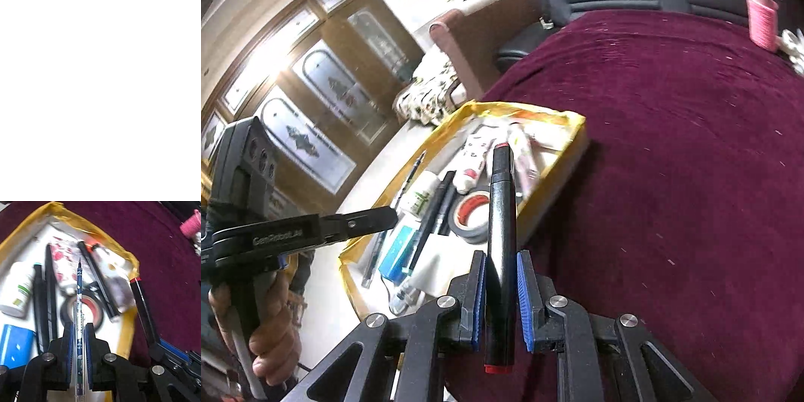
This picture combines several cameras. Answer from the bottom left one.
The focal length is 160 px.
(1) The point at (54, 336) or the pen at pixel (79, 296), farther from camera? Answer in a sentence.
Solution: Between the point at (54, 336) and the pen at pixel (79, 296), the greater distance from the camera belongs to the point at (54, 336).
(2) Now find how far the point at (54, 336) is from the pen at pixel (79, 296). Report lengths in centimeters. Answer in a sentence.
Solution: The distance separating the pen at pixel (79, 296) and the point at (54, 336) is roughly 6.3 cm.
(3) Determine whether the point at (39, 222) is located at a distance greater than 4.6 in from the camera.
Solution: yes
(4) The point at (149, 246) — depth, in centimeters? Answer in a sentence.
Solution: The point at (149, 246) lies at roughly 39.0 cm from the camera.
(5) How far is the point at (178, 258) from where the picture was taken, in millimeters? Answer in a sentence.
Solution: The point at (178, 258) is at a depth of 471 mm.
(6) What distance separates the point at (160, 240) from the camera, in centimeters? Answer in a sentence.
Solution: The distance between the lens and the point at (160, 240) is 44.5 cm.
